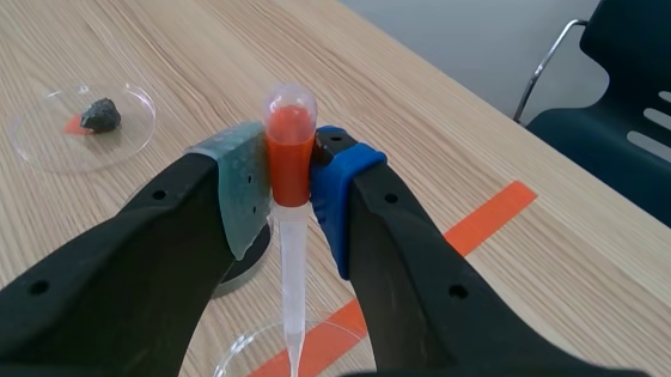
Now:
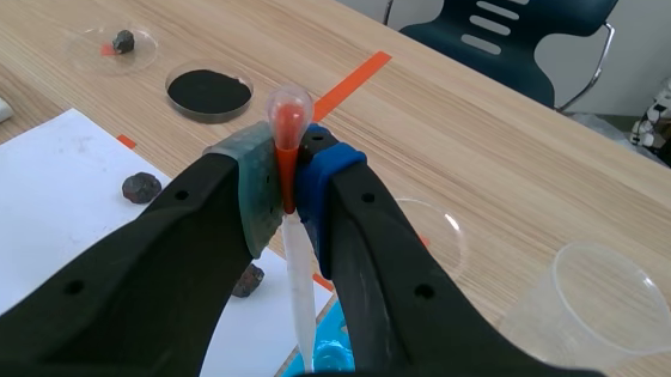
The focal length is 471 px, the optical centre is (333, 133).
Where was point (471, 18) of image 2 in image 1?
[647, 112]
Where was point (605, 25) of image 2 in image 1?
out of view
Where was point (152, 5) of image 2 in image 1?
[180, 59]
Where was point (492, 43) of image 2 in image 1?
out of view
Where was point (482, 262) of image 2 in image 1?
out of view
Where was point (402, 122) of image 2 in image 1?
hidden
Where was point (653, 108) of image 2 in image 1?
out of view
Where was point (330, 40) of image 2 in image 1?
[435, 149]
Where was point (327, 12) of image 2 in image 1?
[438, 99]
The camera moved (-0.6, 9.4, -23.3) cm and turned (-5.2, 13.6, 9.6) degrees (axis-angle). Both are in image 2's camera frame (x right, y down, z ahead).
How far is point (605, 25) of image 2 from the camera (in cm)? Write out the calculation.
Match in image 1: out of view, so can't triangulate
Depth by eye: about 105.8 cm
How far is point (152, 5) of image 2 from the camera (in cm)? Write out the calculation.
Match in image 1: (180, 59)
Lens distortion: small
Corrected for the turn = (180, 59) rotated by (5.2, -13.6, -9.6) degrees = (23, 43)
Parallax in x = 23 - 152 = -129 px
Pixels from centre = 23 - 333 = -310 px
Depth = (focal length * move right - pixels from centre * move ahead) / parallax = (471 * (-0.6) - (-310) * (-23.3)) / (-129) = (-282.6 - 7223) / (-129) = -7505.6 / (-129) = 58.2 cm
